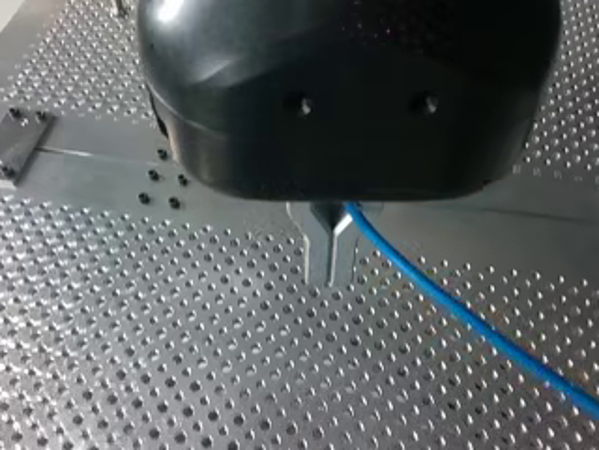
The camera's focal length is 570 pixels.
Q1. In this picture, how far from the camera is the point at (x=158, y=278) (cm)? Leave out the unit.
A1. 49.9

Q2. which is nearer, the point at (x=57, y=218) or the point at (x=336, y=370)
A2. point at (x=336, y=370)

Q3. Checking: how far is the point at (x=285, y=254) from my camera right now (cm)? Leave out the unit.
A3. 51.6

Q4. depth of the point at (x=523, y=312)
In cm, please. Leave out the unit.
A4. 48.5

Q5. Any idea how far the point at (x=523, y=312) is from the point at (x=336, y=370) (cm)? Leave out the unit.
A5. 16.9

Q6. How far from the camera would you say the point at (x=568, y=304) is (cm)? Leave out the unit.
A6. 49.0

Q7. Work out how far the point at (x=227, y=242) is from the camera's viewpoint. In cm, please. Leave out the unit.
A7. 52.2

